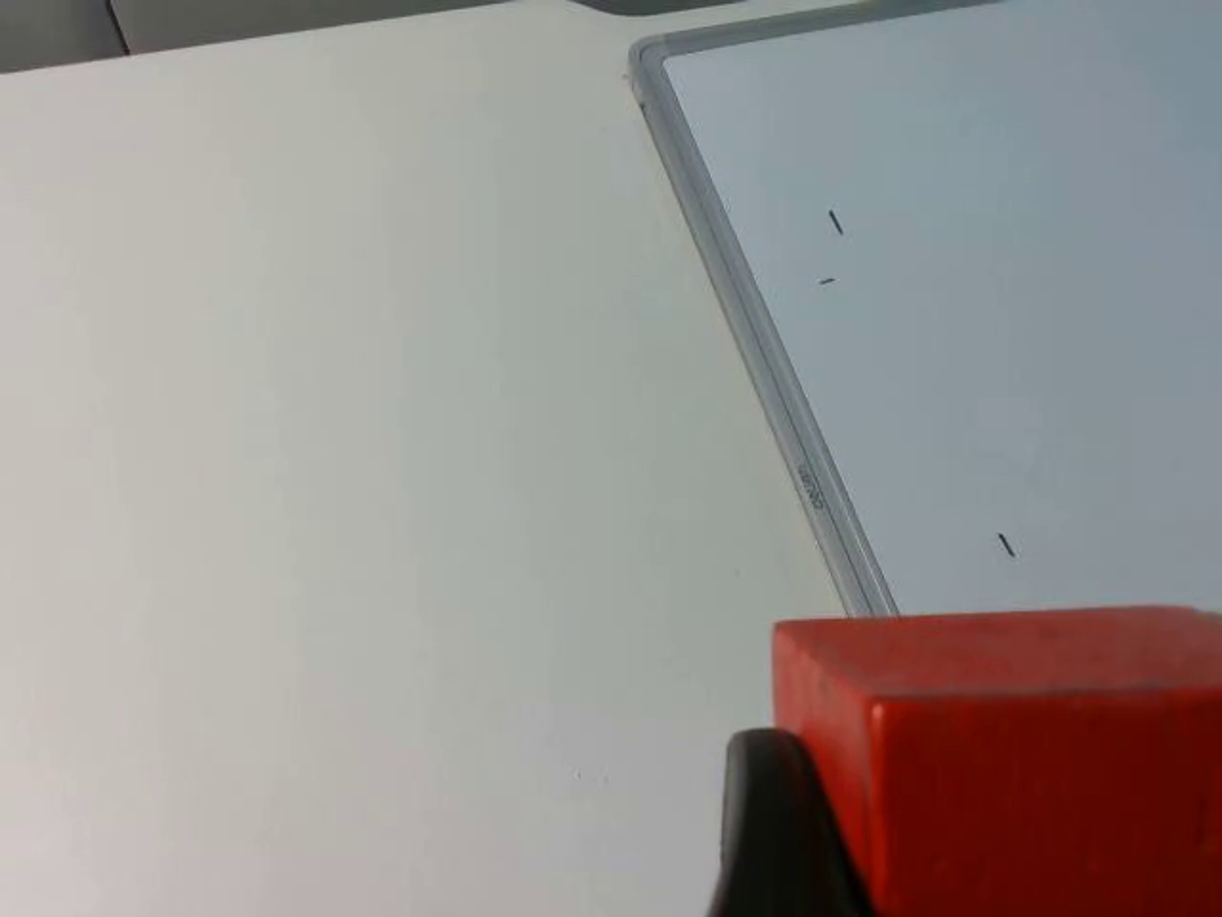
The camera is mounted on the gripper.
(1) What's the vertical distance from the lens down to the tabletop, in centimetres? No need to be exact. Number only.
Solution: 42
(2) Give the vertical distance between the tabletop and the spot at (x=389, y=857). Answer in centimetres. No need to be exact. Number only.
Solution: 0
